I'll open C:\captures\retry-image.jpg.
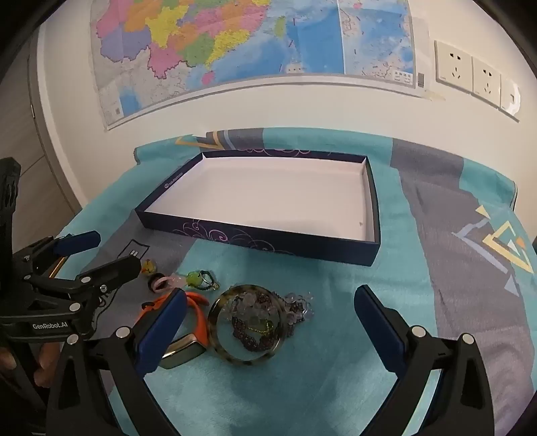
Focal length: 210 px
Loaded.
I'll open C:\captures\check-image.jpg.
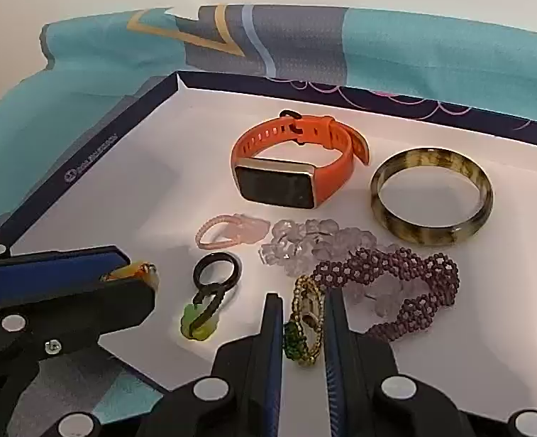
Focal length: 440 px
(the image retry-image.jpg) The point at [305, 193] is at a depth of 10.4 inches.
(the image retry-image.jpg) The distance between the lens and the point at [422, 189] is 9.6 inches.
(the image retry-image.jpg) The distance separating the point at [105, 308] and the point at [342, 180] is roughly 13.8 inches.
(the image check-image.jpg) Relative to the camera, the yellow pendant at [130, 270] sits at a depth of 5.7 inches.
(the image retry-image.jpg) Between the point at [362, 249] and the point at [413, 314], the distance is 2.9 inches.
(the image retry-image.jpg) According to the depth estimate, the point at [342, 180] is 11.1 inches from the camera.
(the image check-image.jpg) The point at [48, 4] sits 19.3 inches from the camera.
